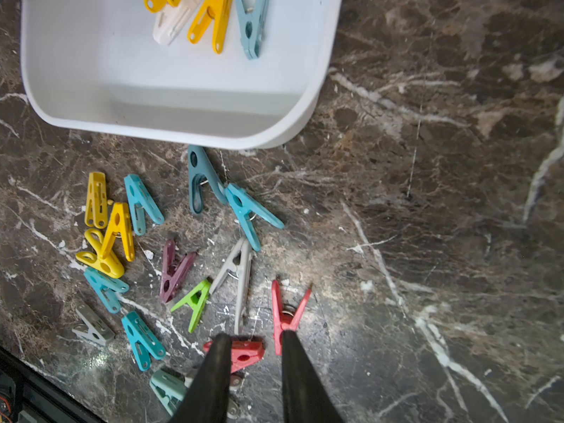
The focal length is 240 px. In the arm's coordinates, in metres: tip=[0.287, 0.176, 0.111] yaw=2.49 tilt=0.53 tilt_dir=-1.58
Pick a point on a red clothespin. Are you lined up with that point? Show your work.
Red clothespin: pixel (287, 322)
Spot straight below the gripper: (298, 271)
Gap right in the picture ~ -0.007 m
Gap up in the picture ~ -0.037 m
Picture right, in the arm's axes = (cos(yaw), sin(yaw)) = (cos(2.49), sin(2.49)) = (-0.795, 0.606)
Picture up, in the arm's axes = (-sin(yaw), cos(yaw)) = (-0.606, -0.795)
Move = gap right * picture right + gap up * picture up = -0.007 * (-0.795, 0.606) + (-0.037) * (-0.606, -0.795) = (0.028, 0.025) m
Goal = tip + move = (0.287, 0.176) + (0.028, 0.025) = (0.315, 0.201) m
Distance to move = sqrt(0.028**2 + 0.025**2) = 0.038 m
Lined up (within 0.02 m)? 0.038 >= 0.02, so no
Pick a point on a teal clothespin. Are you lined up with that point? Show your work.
Teal clothespin: pixel (144, 341)
Spot straight below the gripper: (298, 271)
Gap right in the picture ~ -0.152 m
Gap up in the picture ~ -0.079 m
Picture right, in the arm's axes = (cos(yaw), sin(yaw)) = (cos(2.49), sin(2.49)) = (-0.795, 0.606)
Picture up, in the arm's axes = (-sin(yaw), cos(yaw)) = (-0.606, -0.795)
Move = gap right * picture right + gap up * picture up = -0.152 * (-0.795, 0.606) + (-0.079) * (-0.606, -0.795) = (0.169, -0.029) m
Goal = tip + move = (0.287, 0.176) + (0.169, -0.029) = (0.456, 0.147) m
Distance to move = sqrt(0.169**2 + (-0.029)**2) = 0.171 m
Lined up (within 0.02 m)? 0.171 >= 0.02, so no
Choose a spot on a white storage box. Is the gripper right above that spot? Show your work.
White storage box: pixel (104, 81)
Spot straight below the gripper: (298, 271)
Gap right in the picture ~ -0.199 m
Gap up in the picture ~ 0.165 m
Picture right, in the arm's axes = (cos(yaw), sin(yaw)) = (cos(2.49), sin(2.49)) = (-0.795, 0.606)
Picture up, in the arm's axes = (-sin(yaw), cos(yaw)) = (-0.606, -0.795)
Move = gap right * picture right + gap up * picture up = -0.199 * (-0.795, 0.606) + 0.165 * (-0.606, -0.795) = (0.058, -0.252) m
Goal = tip + move = (0.287, 0.176) + (0.058, -0.252) = (0.345, -0.076) m
Distance to move = sqrt(0.058**2 + (-0.252)**2) = 0.259 m
Lined up (within 0.02 m)? 0.259 >= 0.02, so no
